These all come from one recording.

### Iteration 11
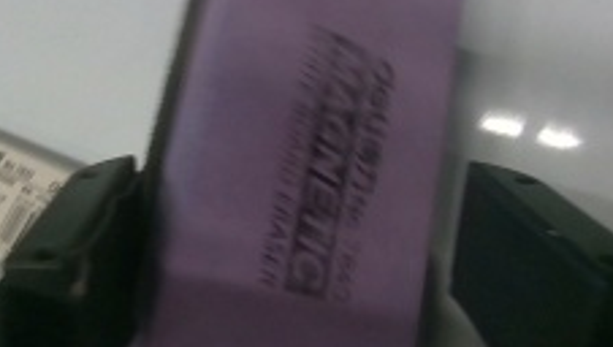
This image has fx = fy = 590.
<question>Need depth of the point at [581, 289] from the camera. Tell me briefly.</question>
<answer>Roughly 7.1 cm from the viewpoint.</answer>
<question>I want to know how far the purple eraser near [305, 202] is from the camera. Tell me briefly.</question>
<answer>Roughly 9.1 cm from the viewpoint.</answer>
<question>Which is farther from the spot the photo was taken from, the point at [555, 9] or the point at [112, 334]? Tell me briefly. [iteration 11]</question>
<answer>I think the point at [555, 9].</answer>

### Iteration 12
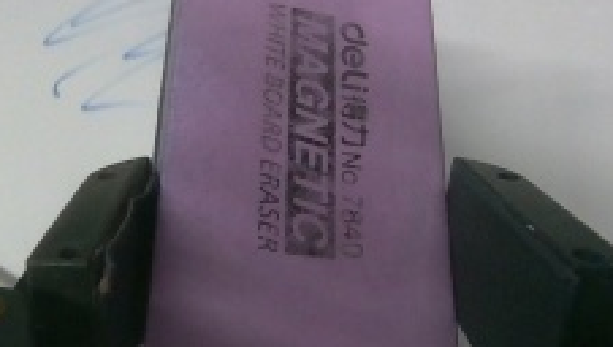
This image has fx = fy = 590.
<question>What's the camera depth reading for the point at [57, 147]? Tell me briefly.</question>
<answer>That's 24.5 cm.</answer>

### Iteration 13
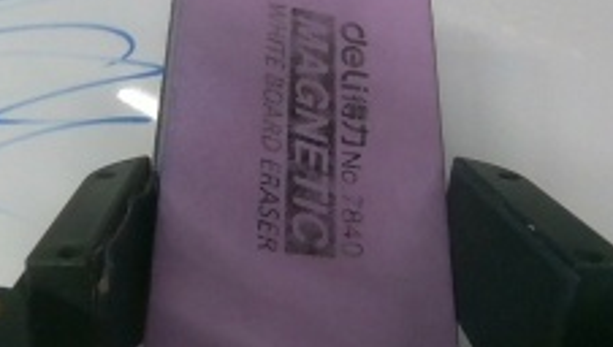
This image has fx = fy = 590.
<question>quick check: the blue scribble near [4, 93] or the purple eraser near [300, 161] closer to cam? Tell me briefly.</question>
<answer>The purple eraser, I think.</answer>
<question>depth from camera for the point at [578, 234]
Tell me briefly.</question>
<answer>Estimated at 7.7 cm.</answer>
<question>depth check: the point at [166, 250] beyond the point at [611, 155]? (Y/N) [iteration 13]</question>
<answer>N</answer>

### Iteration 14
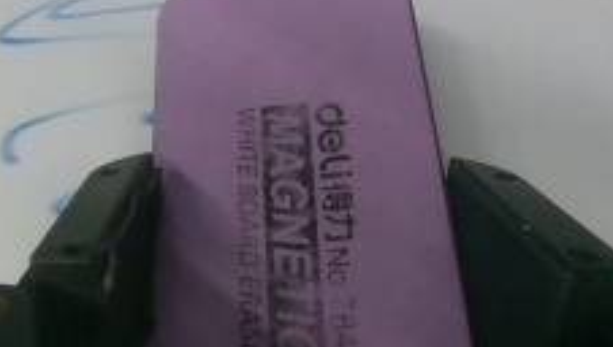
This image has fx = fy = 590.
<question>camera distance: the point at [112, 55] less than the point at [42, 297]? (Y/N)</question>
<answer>N</answer>

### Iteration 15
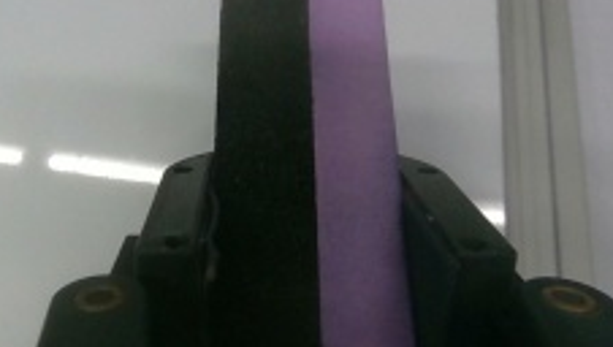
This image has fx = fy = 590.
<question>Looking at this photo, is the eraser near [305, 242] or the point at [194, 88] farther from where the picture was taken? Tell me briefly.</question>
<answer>The point at [194, 88], I'd say.</answer>
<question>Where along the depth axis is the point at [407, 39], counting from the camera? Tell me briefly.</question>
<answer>Looks like 16.3 cm.</answer>
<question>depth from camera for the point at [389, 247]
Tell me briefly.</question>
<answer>It's roughly 9.1 cm from the lens.</answer>
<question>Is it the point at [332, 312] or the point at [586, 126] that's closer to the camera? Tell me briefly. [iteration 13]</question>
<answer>The point at [332, 312] is closer.</answer>
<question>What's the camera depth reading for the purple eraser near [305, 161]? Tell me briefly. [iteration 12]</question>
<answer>I'd estimate 9.4 cm.</answer>
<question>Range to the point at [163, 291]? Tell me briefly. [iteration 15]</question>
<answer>The point at [163, 291] sits about 7.2 cm away.</answer>
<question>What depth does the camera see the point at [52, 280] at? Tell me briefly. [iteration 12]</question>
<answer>About 6.5 cm from the camera.</answer>
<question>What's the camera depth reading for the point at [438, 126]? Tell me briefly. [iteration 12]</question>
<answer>It's about 10.3 cm away.</answer>
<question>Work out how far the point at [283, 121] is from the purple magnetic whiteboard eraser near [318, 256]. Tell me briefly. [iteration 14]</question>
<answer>Approximately 2.2 cm.</answer>
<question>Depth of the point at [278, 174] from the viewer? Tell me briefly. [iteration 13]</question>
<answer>I'd say 9.2 cm.</answer>
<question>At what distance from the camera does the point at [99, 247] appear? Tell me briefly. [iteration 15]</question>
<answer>I'd estimate 13.8 cm.</answer>
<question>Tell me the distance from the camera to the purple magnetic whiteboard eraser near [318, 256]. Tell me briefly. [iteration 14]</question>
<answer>Estimated at 8.4 cm.</answer>
